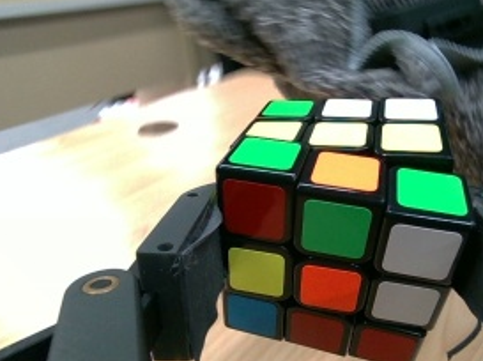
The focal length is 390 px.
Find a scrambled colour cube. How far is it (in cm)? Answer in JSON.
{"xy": [338, 227], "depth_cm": 8.5}
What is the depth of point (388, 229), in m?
0.08
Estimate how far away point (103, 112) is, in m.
2.19
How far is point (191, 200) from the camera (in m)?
0.09
